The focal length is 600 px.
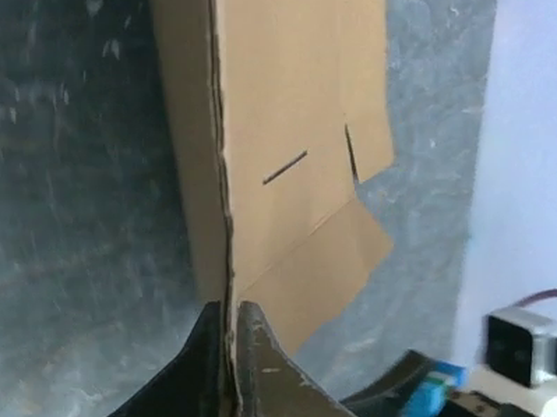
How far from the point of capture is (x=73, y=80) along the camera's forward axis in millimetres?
309

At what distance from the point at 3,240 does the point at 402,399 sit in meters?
0.263

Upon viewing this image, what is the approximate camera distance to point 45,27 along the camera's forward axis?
0.964 feet

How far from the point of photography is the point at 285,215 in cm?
45.5

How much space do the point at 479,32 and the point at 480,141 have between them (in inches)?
6.10

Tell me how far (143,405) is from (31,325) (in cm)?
24.5

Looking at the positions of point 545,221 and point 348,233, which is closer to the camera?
point 348,233

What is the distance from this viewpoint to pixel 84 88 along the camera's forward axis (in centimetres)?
31.5

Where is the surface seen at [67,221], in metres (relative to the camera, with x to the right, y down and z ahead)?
(-0.112, 0.007, 0.314)

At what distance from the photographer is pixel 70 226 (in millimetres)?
315

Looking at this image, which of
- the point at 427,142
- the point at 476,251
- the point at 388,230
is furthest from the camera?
the point at 476,251

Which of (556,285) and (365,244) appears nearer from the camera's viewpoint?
(365,244)

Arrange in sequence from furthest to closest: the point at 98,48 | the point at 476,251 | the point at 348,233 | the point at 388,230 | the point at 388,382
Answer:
1. the point at 476,251
2. the point at 388,230
3. the point at 348,233
4. the point at 388,382
5. the point at 98,48

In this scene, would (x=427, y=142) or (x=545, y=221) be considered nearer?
(x=427, y=142)

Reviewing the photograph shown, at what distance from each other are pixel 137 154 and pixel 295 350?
215mm

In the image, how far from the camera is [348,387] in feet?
1.930

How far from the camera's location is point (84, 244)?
32.4 centimetres

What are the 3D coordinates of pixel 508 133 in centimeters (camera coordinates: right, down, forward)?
(30.3, -9.9, 82.1)

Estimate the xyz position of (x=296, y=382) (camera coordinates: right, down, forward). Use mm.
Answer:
(3, 27, 93)

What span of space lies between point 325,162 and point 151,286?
190 mm

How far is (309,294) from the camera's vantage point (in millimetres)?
487

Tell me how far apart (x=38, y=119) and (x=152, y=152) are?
0.255 feet

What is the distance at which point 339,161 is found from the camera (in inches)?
20.14
